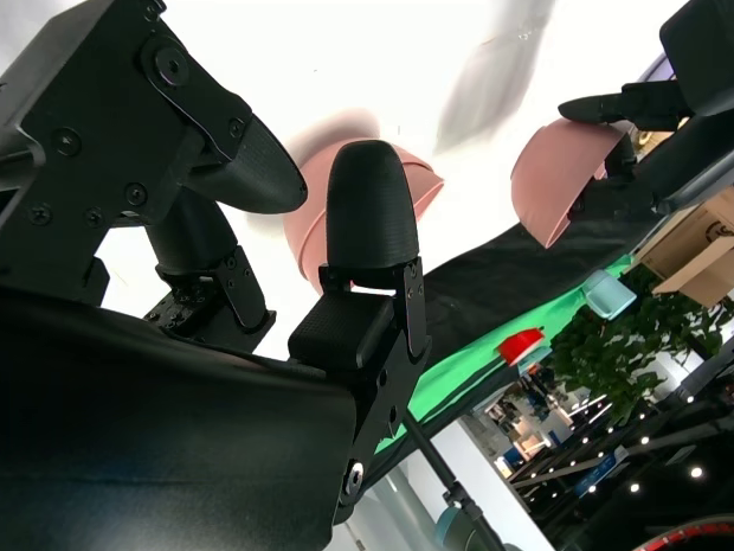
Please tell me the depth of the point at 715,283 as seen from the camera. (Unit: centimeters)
That's 177.1 centimeters.
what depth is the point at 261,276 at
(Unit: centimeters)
Roughly 40.6 centimeters.
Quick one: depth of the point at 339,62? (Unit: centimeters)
28.8 centimeters.
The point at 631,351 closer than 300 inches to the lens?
Yes.
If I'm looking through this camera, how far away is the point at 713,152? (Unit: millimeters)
Approximately 292 millimeters.
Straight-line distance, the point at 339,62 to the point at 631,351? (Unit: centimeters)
roughly 357.1 centimeters
